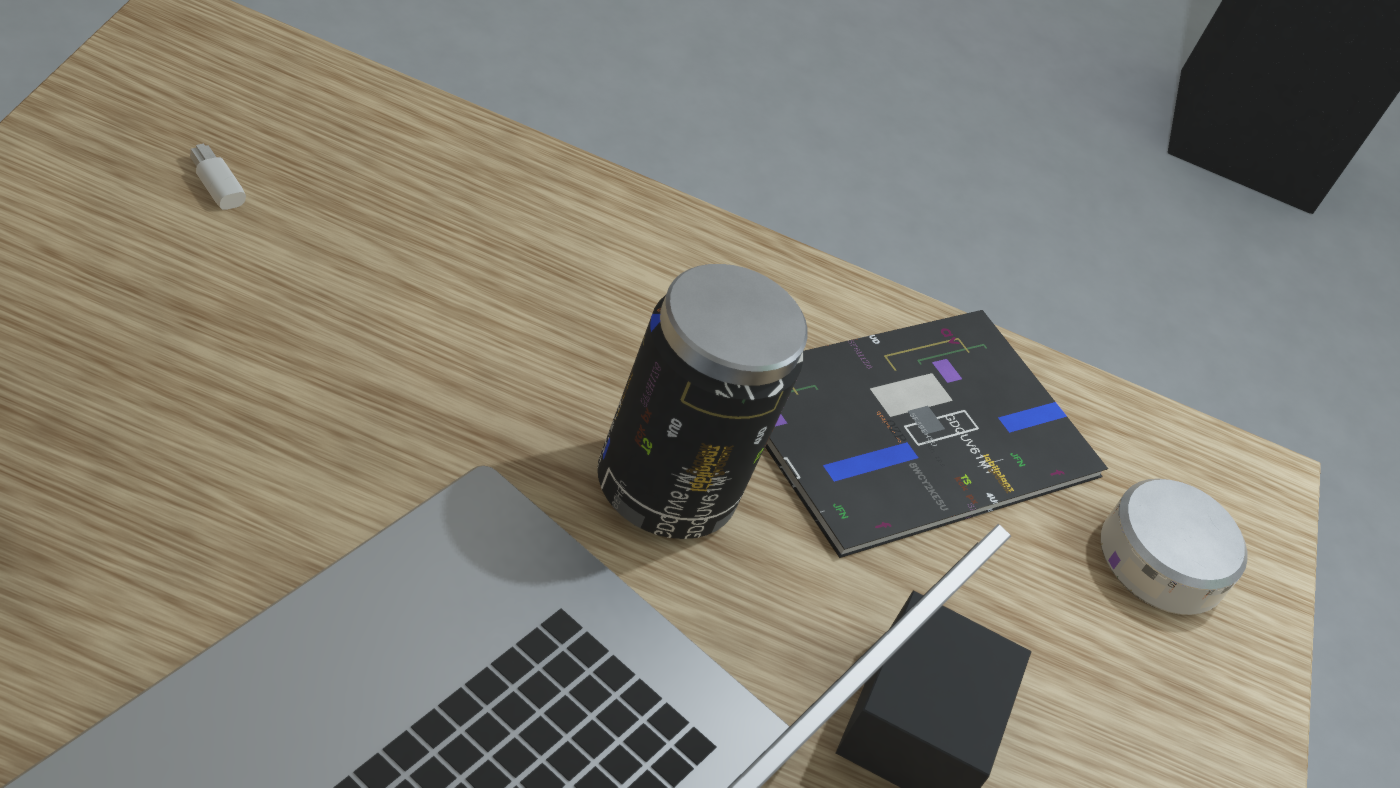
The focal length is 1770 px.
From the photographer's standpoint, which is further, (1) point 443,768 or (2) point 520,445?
(2) point 520,445

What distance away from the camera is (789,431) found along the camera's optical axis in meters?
1.079

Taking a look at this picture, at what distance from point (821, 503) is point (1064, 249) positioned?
136.5 cm

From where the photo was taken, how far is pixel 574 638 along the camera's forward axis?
0.928 m

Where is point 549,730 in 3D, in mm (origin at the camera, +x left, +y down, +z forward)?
(75, 169, 885)

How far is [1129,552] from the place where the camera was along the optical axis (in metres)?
1.067

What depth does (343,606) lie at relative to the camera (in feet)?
2.959

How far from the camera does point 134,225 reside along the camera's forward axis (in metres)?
1.055

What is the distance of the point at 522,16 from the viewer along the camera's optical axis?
7.664ft

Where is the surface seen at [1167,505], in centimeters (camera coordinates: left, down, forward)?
(-28.8, 6.9, 109.1)

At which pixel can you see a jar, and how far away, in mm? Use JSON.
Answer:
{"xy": [702, 400], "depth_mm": 920}

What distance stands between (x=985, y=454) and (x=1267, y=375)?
1275 mm

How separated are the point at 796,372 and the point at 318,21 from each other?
1448mm

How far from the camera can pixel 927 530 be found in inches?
42.02

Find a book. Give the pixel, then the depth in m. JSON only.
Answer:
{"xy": [922, 433], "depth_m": 1.111}

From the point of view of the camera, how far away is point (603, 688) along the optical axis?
0.911 m

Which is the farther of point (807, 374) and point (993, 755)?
point (807, 374)

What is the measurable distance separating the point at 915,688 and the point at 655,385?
0.210m

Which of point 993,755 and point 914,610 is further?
point 993,755
